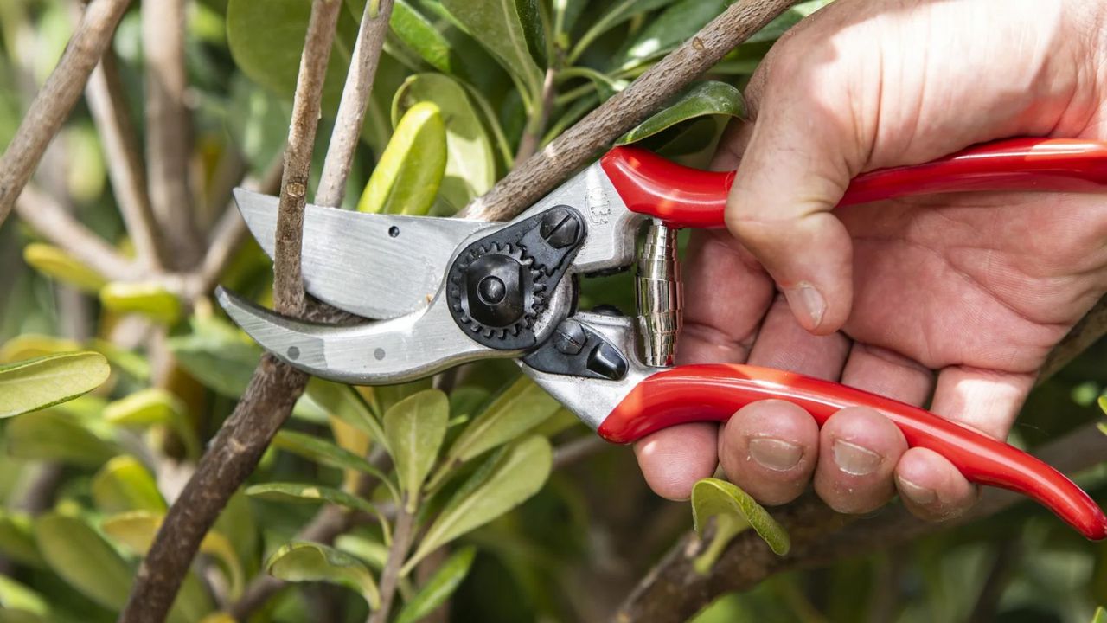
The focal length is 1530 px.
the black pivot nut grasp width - 1.8 cm.
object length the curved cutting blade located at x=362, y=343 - 7.0 cm.
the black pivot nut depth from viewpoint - 36.6 cm.
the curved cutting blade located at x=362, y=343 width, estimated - 1.4 cm.
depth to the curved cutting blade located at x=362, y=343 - 36.7 cm.
